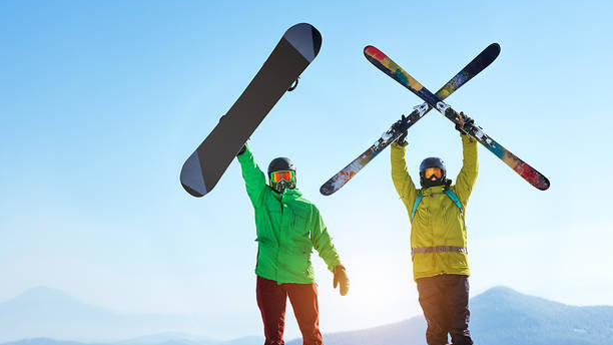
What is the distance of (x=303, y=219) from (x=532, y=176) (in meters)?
4.26

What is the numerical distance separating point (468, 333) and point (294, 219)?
3070mm

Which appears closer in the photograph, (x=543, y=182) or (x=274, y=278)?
(x=274, y=278)

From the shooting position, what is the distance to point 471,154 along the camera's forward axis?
352 inches

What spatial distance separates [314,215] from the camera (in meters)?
8.42

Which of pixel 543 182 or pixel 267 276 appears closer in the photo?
pixel 267 276

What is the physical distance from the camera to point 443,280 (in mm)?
8291

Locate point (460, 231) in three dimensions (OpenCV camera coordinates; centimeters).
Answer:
(236, 90, 846)

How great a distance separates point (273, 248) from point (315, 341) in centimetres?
146

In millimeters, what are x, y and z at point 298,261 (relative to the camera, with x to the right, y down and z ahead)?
(-112, 1306, 8119)

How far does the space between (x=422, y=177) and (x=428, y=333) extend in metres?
2.48

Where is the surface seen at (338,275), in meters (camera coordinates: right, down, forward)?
(0.48, 1.58, 8.47)

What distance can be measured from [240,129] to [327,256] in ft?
7.71

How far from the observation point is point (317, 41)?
887 cm

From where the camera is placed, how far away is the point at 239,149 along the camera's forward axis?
835cm

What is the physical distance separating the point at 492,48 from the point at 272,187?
5.08m

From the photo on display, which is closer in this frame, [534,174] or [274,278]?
[274,278]

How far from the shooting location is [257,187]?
27.1 feet

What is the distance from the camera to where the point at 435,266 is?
835 centimetres

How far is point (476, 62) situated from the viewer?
10.4 metres

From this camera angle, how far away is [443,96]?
1017cm
